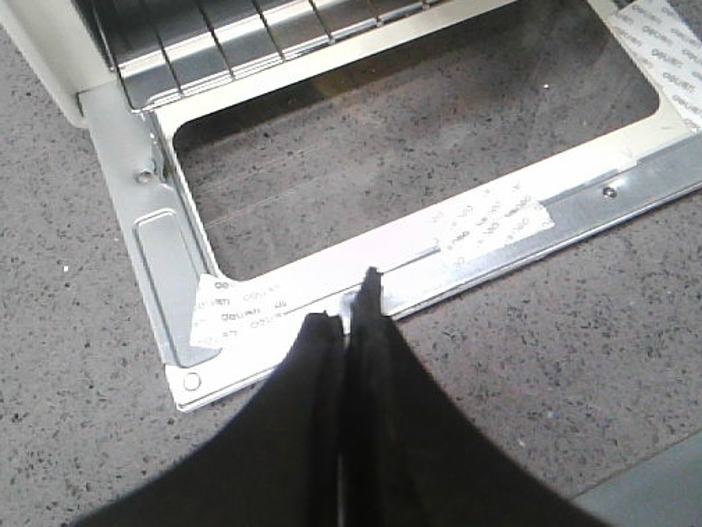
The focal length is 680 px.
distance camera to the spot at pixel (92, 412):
0.304m.
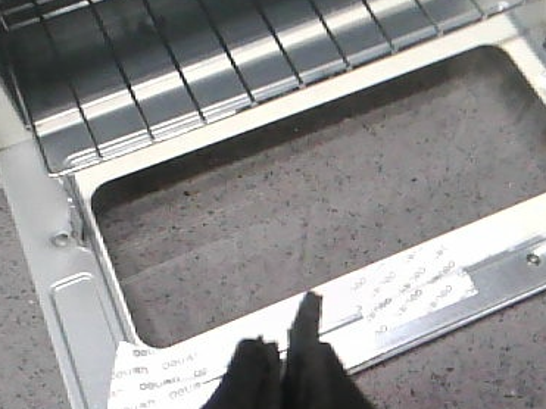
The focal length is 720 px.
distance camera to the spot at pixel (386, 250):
0.353m.
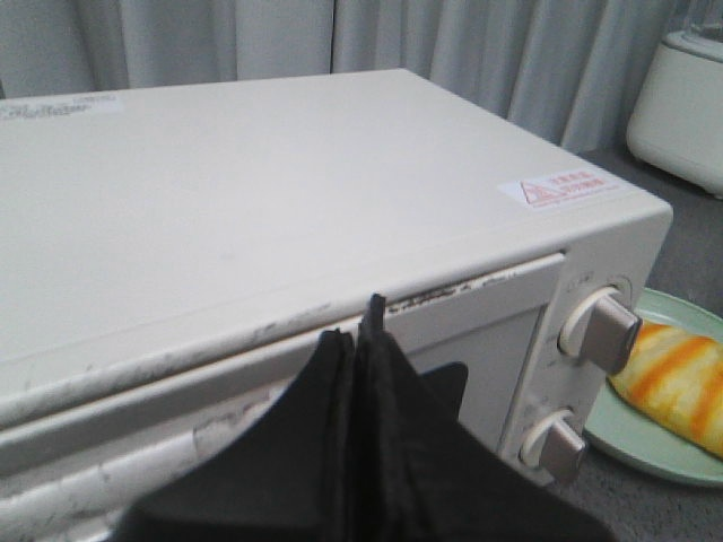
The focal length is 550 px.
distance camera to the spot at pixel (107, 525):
0.142m.
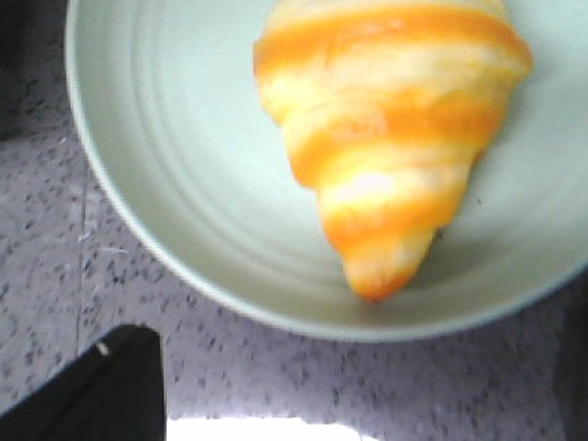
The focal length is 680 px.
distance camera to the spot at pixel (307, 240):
0.225m.
